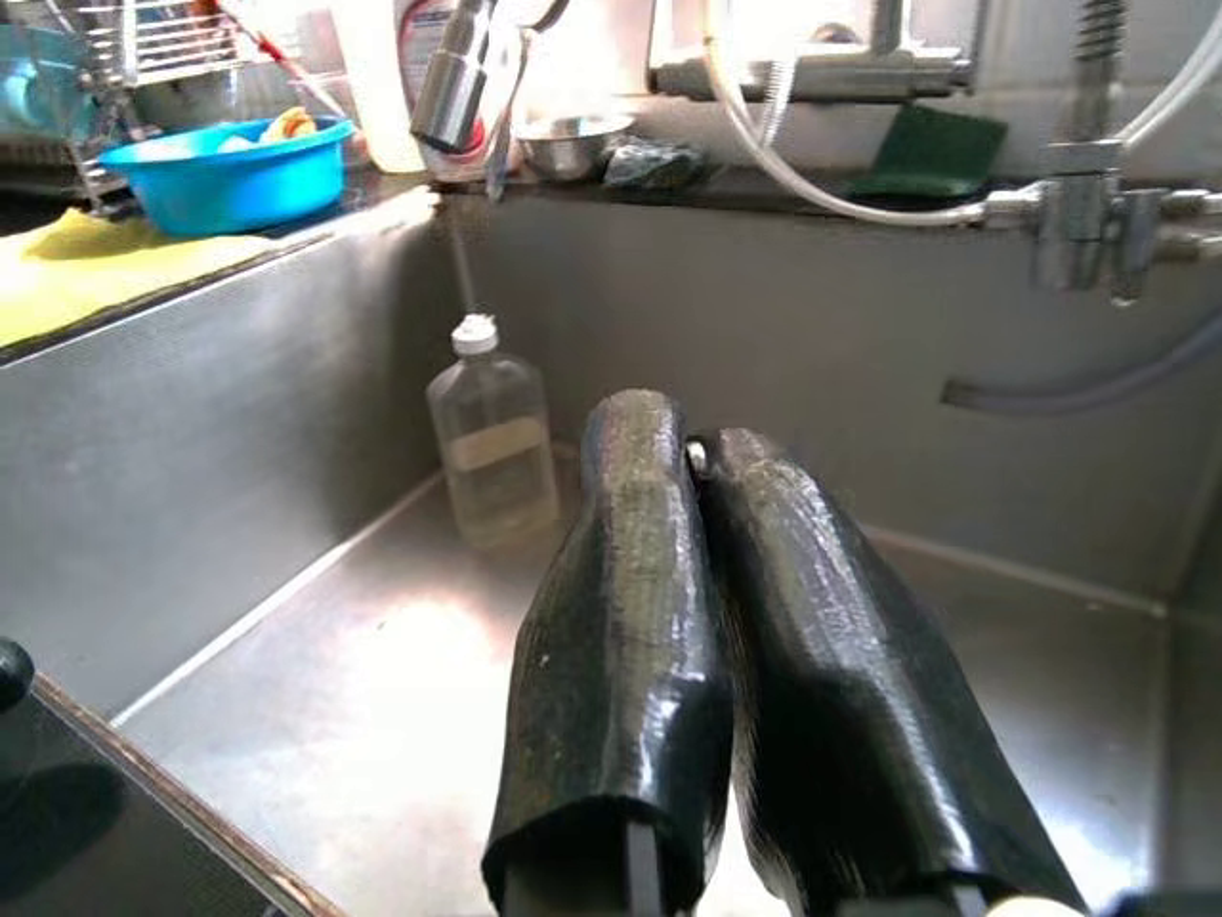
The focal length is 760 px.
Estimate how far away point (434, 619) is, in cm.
51.1
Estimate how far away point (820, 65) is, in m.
0.418
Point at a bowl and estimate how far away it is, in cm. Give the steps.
Location: (256, 182)
Opposite edges: (136, 194), (343, 160)
Size in pixels = sqrt((343 - 136)^2 + (194 - 160)^2) = 210 px
Actual size ≈ 13.5 cm
Depth = focal length * actual size / size in pixels = 760 * 13.5 / 210 = 48.9 cm
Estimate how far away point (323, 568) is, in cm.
55.5
